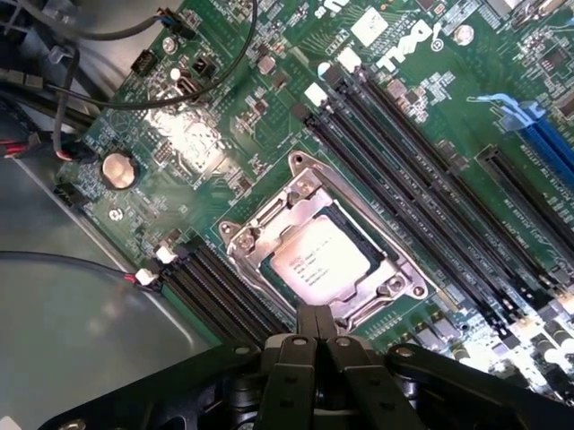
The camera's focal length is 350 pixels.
(1) I want the one farther from the camera, the spot at pixel (427, 259) or the spot at pixel (510, 117).
Solution: the spot at pixel (427, 259)
(2) Let me check the distance from the spot at pixel (510, 117) to the spot at pixel (39, 65). Report lengths in m.
Solution: about 0.256 m
(3) Not the pixel distance, the real one: how far is the spot at pixel (540, 23) from the spot at pixel (427, 259), in m?
Solution: about 0.115 m
